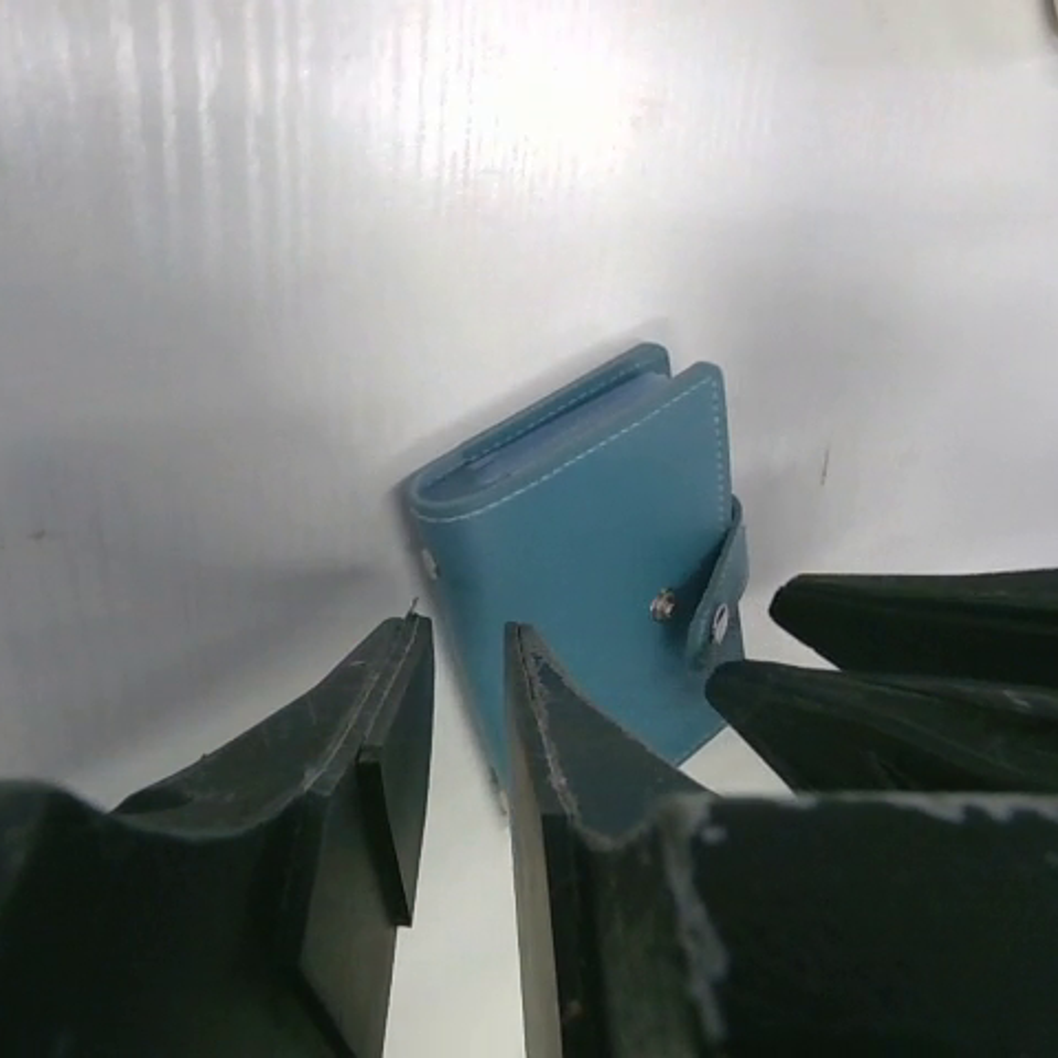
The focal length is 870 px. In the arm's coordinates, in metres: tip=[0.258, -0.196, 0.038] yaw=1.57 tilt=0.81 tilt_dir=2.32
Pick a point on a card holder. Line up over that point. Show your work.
Card holder: pixel (580, 519)
Where the gripper would land: (364, 574)
Offset right in the image ≈ 0.040 m
Offset up in the image ≈ 0.009 m
Image right, in the arm's axes = (cos(yaw), sin(yaw)) = (cos(1.57), sin(1.57)) = (0.001, 1.000)
Image up, in the arm's axes = (-sin(yaw), cos(yaw)) = (-1.000, 0.001)
Move = offset right × image right + offset up × image up = 0.040 × (0.001, 1.000) + 0.009 × (-1.000, 0.001) = (-0.009, 0.040) m
New position = tip + move = (0.258, -0.196) + (-0.009, 0.040) = (0.249, -0.156) m
Length of the move = √((-0.009)² + 0.040²) = 0.041 m
Lined up before the move (within 0.02 m)? 0.041 ≥ 0.02, so no
